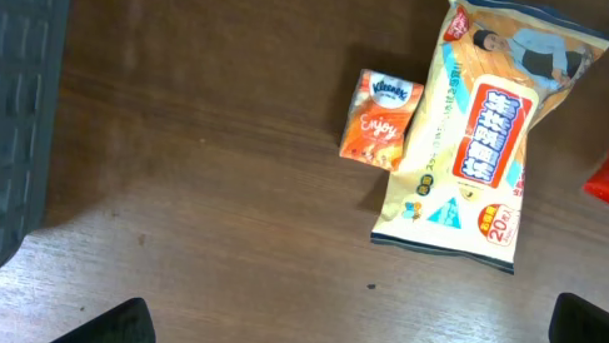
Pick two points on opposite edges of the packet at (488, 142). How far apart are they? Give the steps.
True span ≈ 21.3 cm
Opposite edges: (456, 253), (530, 5)
Span in pixels = sqrt((530 - 456)^2 + (253 - 5)^2) = 259 px
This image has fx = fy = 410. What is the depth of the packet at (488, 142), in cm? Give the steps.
Depth = focal length * true span / span in pixels = 410 * 21.3 / 259 = 33.7 cm
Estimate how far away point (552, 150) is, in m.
0.378
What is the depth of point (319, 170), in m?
0.366
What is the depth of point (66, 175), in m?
0.351
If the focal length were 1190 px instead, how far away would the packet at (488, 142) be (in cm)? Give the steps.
Depth = focal length * true span / span in pixels = 1190 * 21.3 / 259 = 97.9 cm
